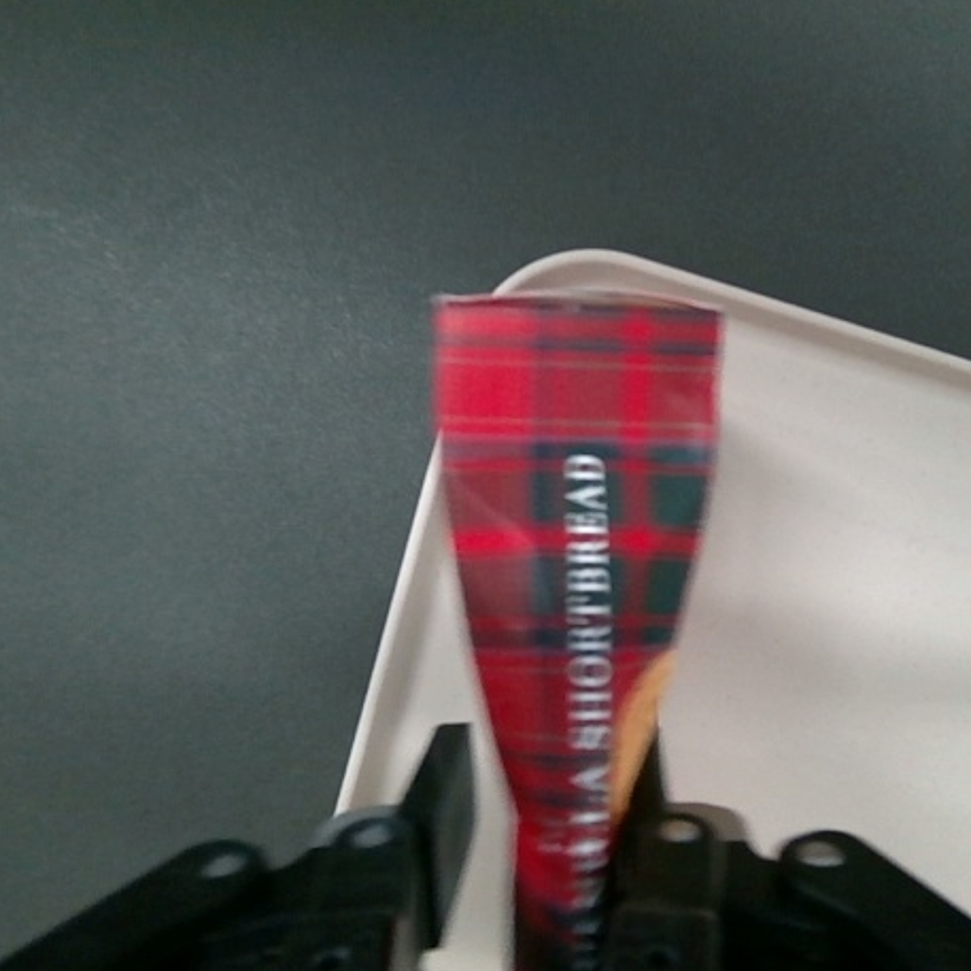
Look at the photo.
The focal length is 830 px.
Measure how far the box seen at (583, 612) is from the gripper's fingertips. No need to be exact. 6 cm
